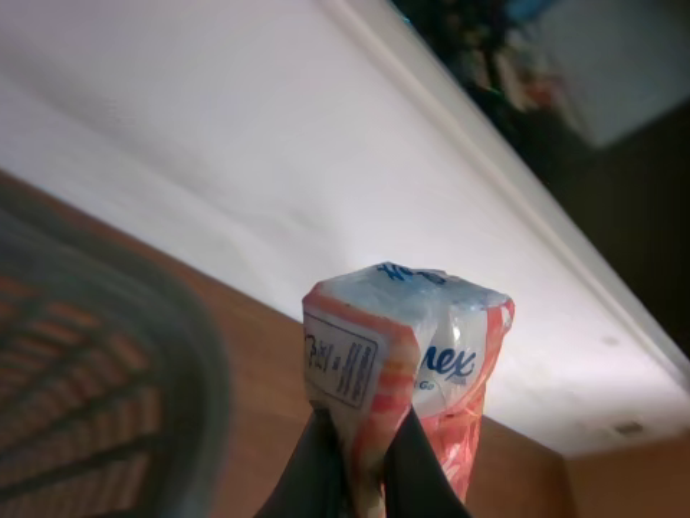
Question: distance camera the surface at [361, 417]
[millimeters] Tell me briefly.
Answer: The camera is separated from the surface at [361, 417] by 81 mm.

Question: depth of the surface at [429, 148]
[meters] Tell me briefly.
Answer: From where the picture was taken, the surface at [429, 148] is about 0.467 m away.

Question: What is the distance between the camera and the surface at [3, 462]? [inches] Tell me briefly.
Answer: From the viewpoint of this photo, the surface at [3, 462] is 15.7 in away.

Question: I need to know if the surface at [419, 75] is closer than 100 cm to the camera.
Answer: Yes.

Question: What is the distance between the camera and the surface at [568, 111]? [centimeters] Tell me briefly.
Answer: Relative to the camera, the surface at [568, 111] sits at a depth of 52.8 cm.

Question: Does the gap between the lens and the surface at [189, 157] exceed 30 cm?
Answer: Yes.

